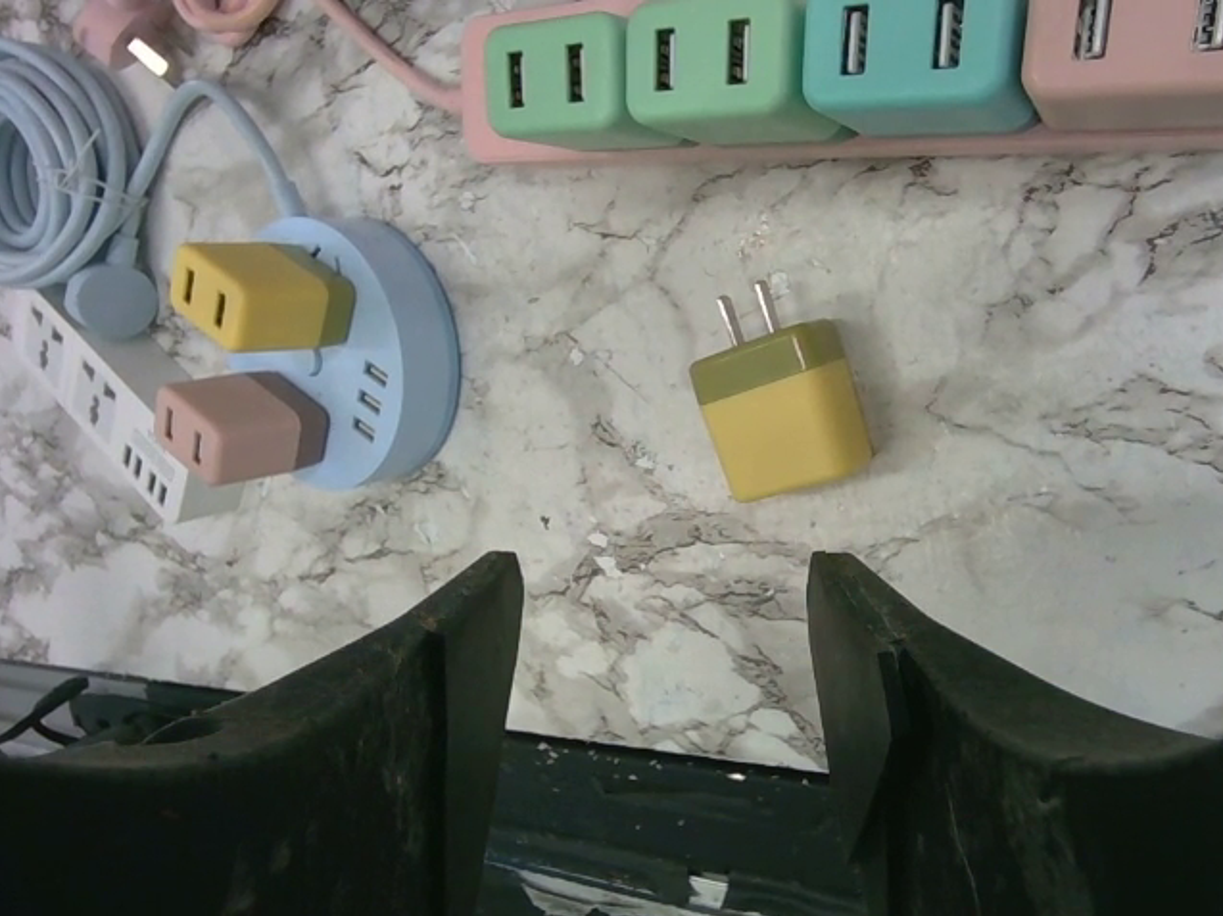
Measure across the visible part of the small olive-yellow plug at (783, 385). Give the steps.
Real span: about 4.4 cm
Opposite edges: (703, 412), (847, 364)
Span in the image = sqrt((847 - 703)^2 + (412 - 364)^2) = 152 px
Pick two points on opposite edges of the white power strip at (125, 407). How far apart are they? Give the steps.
Real span: about 5.9 cm
Opposite edges: (89, 439), (176, 363)
Span in the image = sqrt((176 - 89)^2 + (439 - 363)^2) = 116 px
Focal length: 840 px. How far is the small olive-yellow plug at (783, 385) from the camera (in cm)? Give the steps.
Depth = focal length * real span / span in the image = 840 * 4.4 / 152 = 24.3 cm
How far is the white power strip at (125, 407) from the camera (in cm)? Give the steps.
Depth = focal length * real span / span in the image = 840 * 5.9 / 116 = 42.7 cm
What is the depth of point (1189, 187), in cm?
19.9
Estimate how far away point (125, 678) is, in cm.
52.5
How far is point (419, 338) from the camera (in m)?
0.307
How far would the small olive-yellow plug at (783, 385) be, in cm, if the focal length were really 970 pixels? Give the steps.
Depth = focal length * real span / span in the image = 970 * 4.4 / 152 = 28.1 cm
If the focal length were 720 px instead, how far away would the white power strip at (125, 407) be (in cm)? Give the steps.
Depth = focal length * real span / span in the image = 720 * 5.9 / 116 = 36.6 cm
